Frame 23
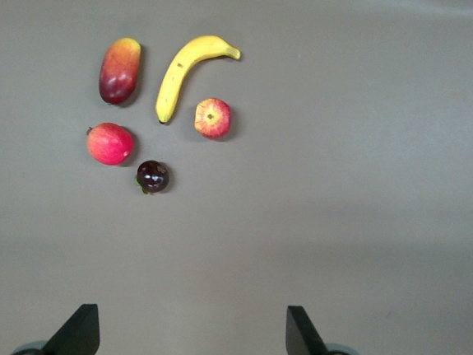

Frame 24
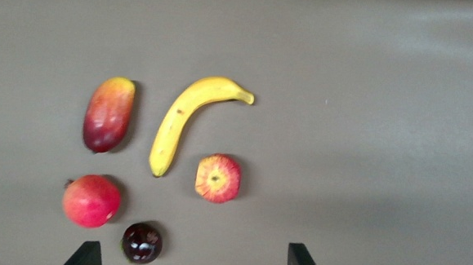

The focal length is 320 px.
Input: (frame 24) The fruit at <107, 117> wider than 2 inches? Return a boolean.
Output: True
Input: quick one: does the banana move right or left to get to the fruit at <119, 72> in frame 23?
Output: left
